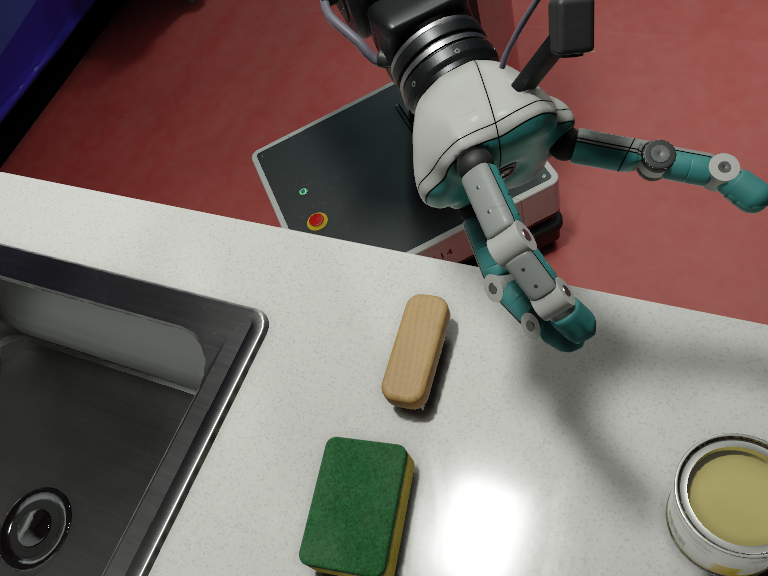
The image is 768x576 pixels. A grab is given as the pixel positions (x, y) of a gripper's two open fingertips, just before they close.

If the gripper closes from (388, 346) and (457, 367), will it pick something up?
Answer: Yes

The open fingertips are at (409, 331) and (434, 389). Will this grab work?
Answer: No

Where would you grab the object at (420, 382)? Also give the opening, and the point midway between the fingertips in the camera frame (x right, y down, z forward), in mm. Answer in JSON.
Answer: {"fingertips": [[388, 354], [455, 365]], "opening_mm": 58, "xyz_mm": [31, 59, 594]}

